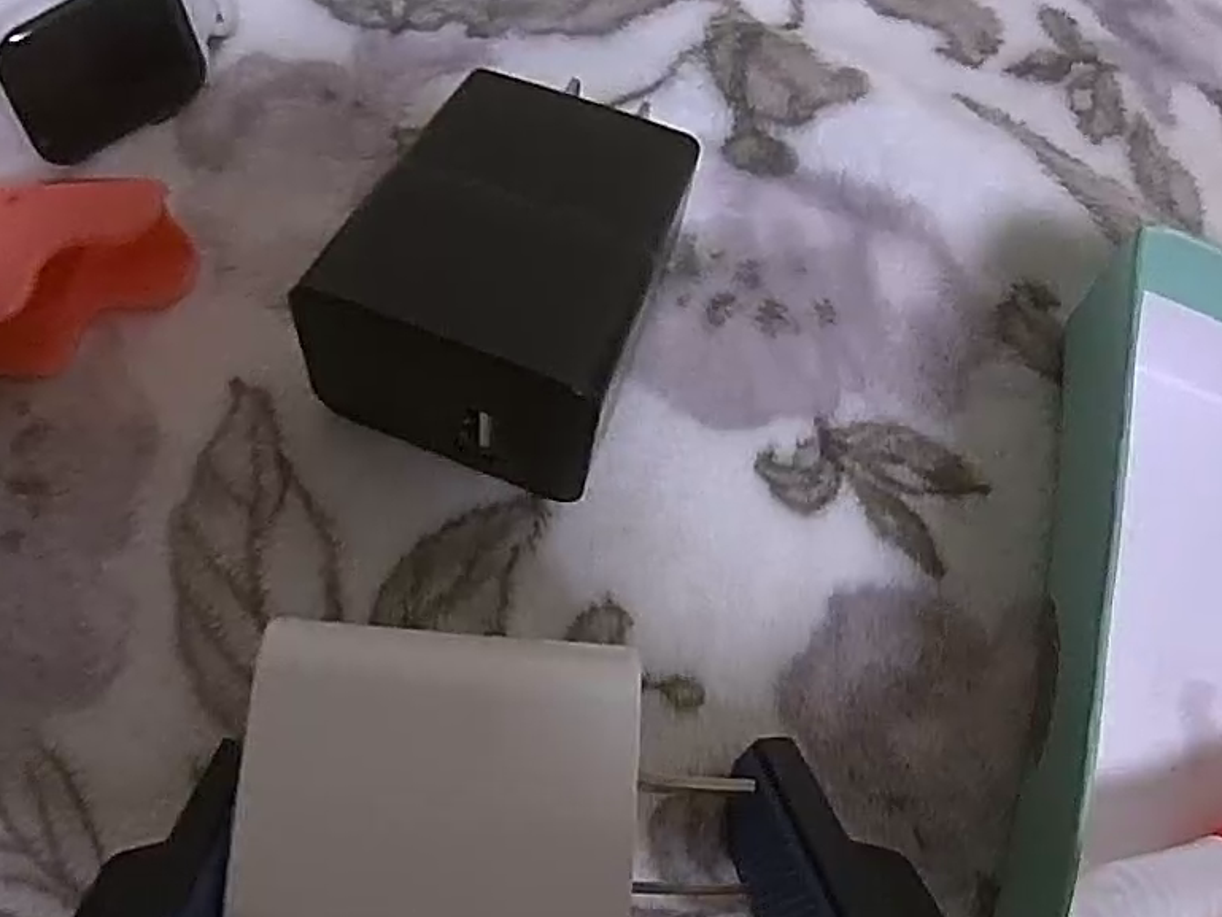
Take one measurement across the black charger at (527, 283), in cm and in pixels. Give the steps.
Actual size ~ 4.0 cm
Opposite edges: (346, 217), (637, 323)
Size in the image = sqrt((637 - 346)**2 + (323 - 217)**2) = 310 px
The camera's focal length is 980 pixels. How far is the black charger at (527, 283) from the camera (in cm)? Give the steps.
Depth = focal length * actual size / size in the image = 980 * 4.0 / 310 = 12.6 cm
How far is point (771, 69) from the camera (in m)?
0.158
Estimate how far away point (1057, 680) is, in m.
0.108
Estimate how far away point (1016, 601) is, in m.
0.129
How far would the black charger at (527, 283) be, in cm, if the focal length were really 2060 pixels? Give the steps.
Depth = focal length * actual size / size in the image = 2060 * 4.0 / 310 = 26.6 cm
